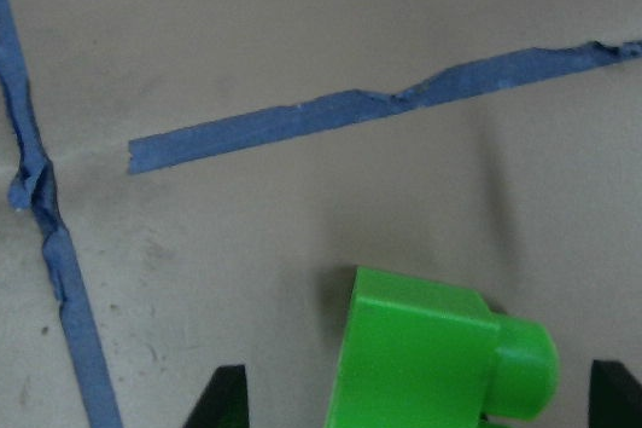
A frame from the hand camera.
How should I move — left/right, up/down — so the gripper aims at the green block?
3 mm to the right; 13 mm up

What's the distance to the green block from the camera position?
roughly 140 mm

